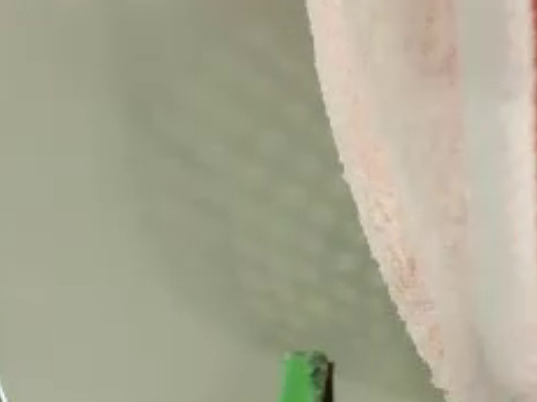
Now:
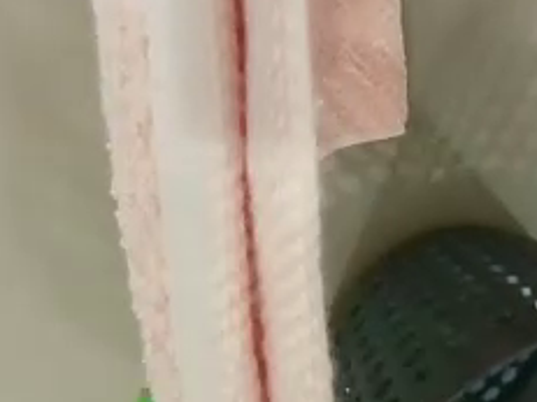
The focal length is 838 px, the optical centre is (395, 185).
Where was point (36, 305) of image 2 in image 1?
[152, 291]
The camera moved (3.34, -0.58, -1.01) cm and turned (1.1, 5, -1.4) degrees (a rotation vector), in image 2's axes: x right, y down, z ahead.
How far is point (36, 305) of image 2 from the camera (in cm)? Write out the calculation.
Same point in image 1: (152, 291)
Lens distortion: too large to triangulate
Estimated depth: about 50.2 cm
